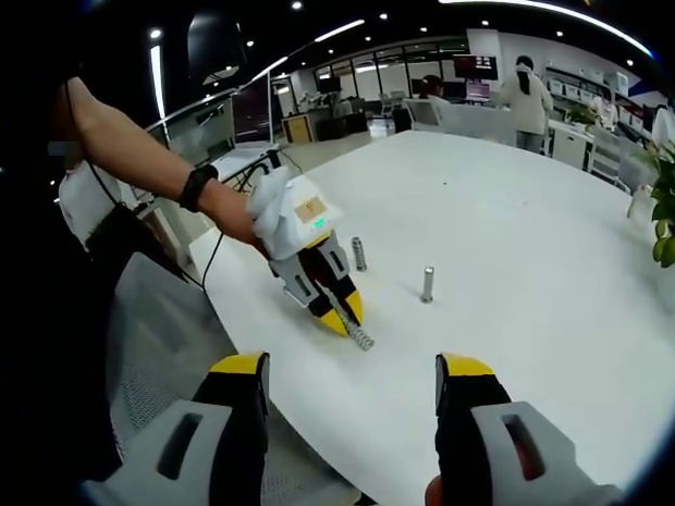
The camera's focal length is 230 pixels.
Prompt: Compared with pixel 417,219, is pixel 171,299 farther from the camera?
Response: No

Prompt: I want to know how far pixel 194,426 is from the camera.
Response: 1.8 inches

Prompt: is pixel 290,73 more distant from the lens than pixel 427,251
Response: Yes

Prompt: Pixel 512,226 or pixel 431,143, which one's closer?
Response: Pixel 512,226

